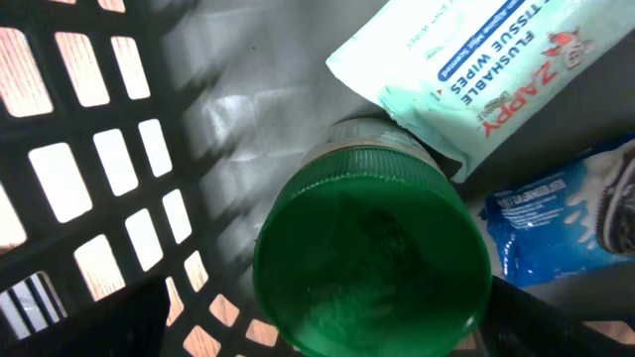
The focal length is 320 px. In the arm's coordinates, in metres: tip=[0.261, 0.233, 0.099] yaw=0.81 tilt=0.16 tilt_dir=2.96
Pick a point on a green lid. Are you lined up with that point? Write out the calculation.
Green lid: pixel (373, 276)
Spot straight below the gripper: (316, 293)
Offset right in the image ~ 0.016 m
Offset up in the image ~ 0.009 m
Image right, in the arm's axes = (cos(yaw), sin(yaw)) = (cos(0.81), sin(0.81)) = (0.689, 0.724)
Image up, in the arm's axes = (-sin(yaw), cos(yaw)) = (-0.724, 0.689)
Move = offset right * image right + offset up * image up = 0.016 * (0.689, 0.724) + 0.009 * (-0.724, 0.689) = (0.005, 0.018) m
New position = tip + move = (0.261, 0.233) + (0.005, 0.018) = (0.266, 0.251) m
Length of the move = sqrt(0.005**2 + 0.018**2) = 0.019 m
Lined up (within 0.02 m)? 0.019 < 0.02, so yes
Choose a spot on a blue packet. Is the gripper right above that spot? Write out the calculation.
Blue packet: pixel (561, 219)
Spot straight below the gripper: (316, 293)
Offset right in the image ~ 0.100 m
Offset up in the image ~ 0.004 m
Image right, in the arm's axes = (cos(yaw), sin(yaw)) = (cos(0.81), sin(0.81)) = (0.689, 0.724)
Image up, in the arm's axes = (-sin(yaw), cos(yaw)) = (-0.724, 0.689)
Move = offset right * image right + offset up * image up = 0.100 * (0.689, 0.724) + 0.004 * (-0.724, 0.689) = (0.066, 0.075) m
New position = tip + move = (0.261, 0.233) + (0.066, 0.075) = (0.327, 0.308) m
Length of the move = sqrt(0.066**2 + 0.075**2) = 0.100 m
Lined up (within 0.02 m)? 0.100 >= 0.02, so no
